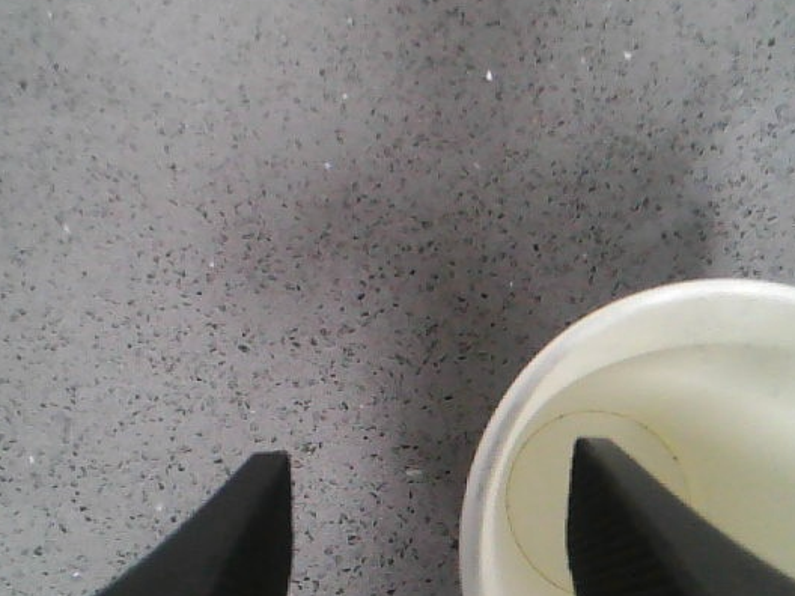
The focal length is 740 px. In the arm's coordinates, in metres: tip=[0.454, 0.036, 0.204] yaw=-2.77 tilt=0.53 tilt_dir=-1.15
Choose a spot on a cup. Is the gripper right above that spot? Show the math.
Cup: pixel (768, 399)
Where the gripper would land: (427, 453)
Offset right in the picture ~ 0.074 m
Offset up in the picture ~ 0.017 m
Picture right, in the arm's axes = (cos(yaw), sin(yaw)) = (cos(-2.77), sin(-2.77)) = (-0.932, -0.363)
Picture up, in the arm's axes = (-sin(yaw), cos(yaw)) = (0.363, -0.932)
Move = offset right * picture right + offset up * picture up = 0.074 * (-0.932, -0.363) + 0.017 * (0.363, -0.932) = (-0.063, -0.043) m
Target = tip + move = (0.454, 0.036) + (-0.063, -0.043) = (0.391, -0.007) m
Length of the move = sqrt((-0.063)**2 + (-0.043)**2) = 0.076 m
Lined up (within 0.02 m)? 0.076 >= 0.02, so no
